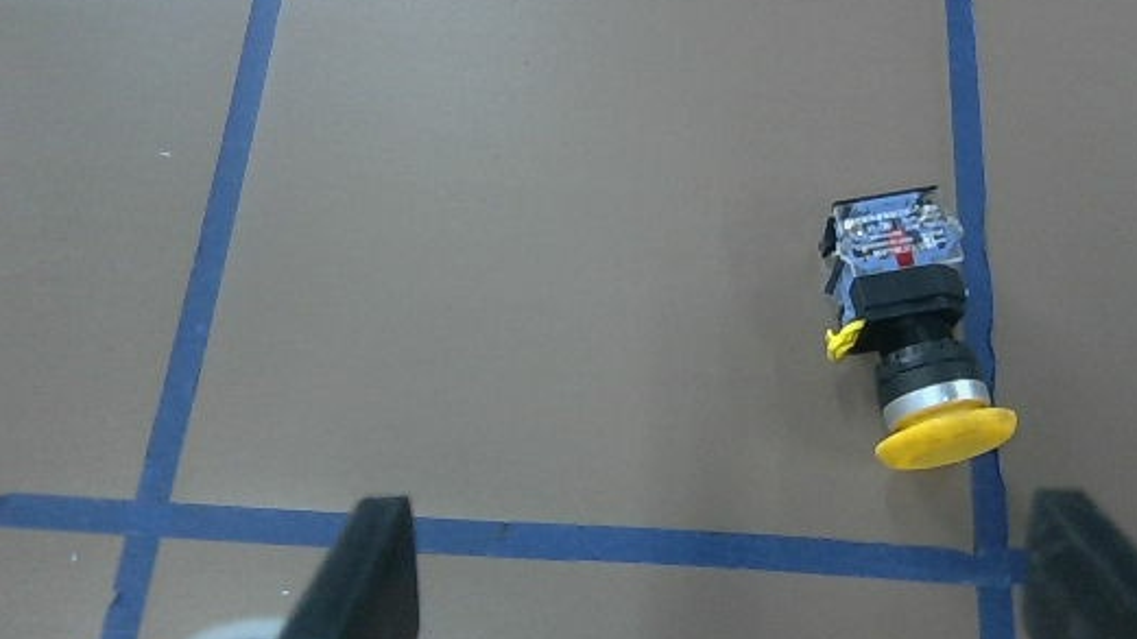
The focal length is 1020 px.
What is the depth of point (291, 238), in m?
0.32
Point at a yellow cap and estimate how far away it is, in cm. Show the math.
Pixel: (954, 432)
Edges: (875, 452), (1015, 417)
Apparent span = sqrt((1015 - 875)^2 + (452 - 417)^2) = 144 px
Real span ≈ 3.8 cm
Depth = focal length * real span / apparent span = 1020 * 3.8 / 144 = 26.9 cm
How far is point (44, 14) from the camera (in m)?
0.35
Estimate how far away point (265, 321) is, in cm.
31.2
